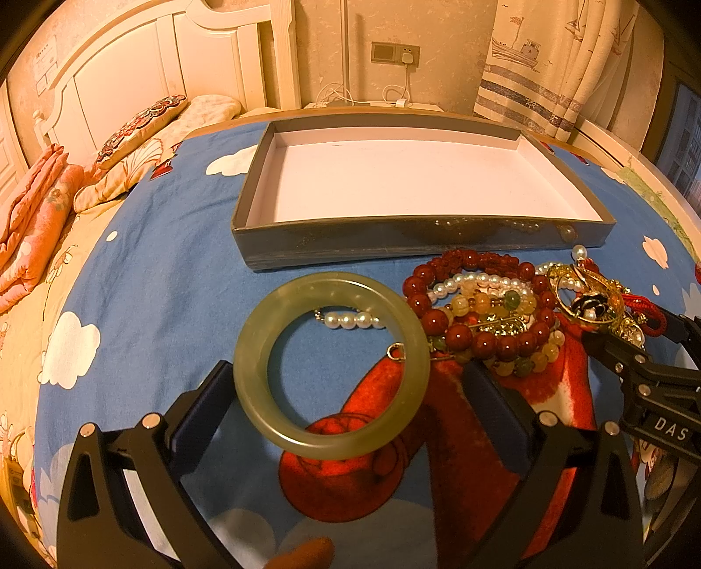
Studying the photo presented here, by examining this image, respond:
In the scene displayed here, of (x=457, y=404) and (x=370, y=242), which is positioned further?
(x=370, y=242)

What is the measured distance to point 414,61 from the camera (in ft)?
2.337

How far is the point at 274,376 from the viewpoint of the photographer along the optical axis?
0.373 feet

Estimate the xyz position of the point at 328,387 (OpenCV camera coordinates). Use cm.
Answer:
(-0.9, 4.3, 11.1)

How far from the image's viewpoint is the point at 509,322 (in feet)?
0.355

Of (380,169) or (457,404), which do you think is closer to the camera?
(457,404)

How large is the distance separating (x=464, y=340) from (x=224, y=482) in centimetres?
11.6

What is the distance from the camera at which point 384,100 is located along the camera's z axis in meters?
0.848

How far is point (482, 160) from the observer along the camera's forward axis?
232 millimetres

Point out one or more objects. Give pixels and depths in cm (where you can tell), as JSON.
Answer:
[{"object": "grey tray", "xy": [421, 243], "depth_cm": 14.3}, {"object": "jade bangle", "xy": [331, 366]}]

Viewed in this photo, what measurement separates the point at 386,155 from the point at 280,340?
0.192 meters

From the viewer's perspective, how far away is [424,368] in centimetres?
9.5

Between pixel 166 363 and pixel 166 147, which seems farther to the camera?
pixel 166 147

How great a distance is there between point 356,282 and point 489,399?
7.2 centimetres

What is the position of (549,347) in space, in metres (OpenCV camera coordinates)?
(0.100, 0.030, 0.106)

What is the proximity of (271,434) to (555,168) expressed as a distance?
32.8cm

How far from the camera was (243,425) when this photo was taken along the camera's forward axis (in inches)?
3.90

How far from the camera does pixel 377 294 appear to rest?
0.113 m
